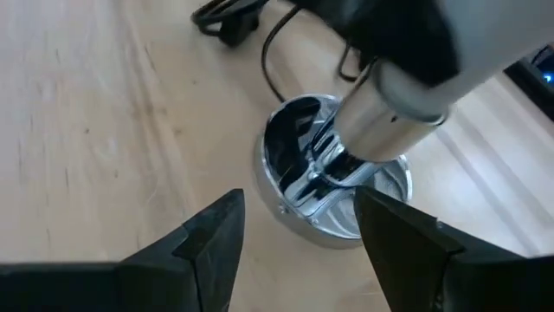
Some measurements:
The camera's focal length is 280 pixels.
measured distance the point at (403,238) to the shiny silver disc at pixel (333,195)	0.08 m
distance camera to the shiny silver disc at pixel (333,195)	0.15 m
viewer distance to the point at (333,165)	0.14 m
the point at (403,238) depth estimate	0.07 m
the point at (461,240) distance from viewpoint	0.06 m
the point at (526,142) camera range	0.28 m
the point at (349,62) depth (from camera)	0.25 m
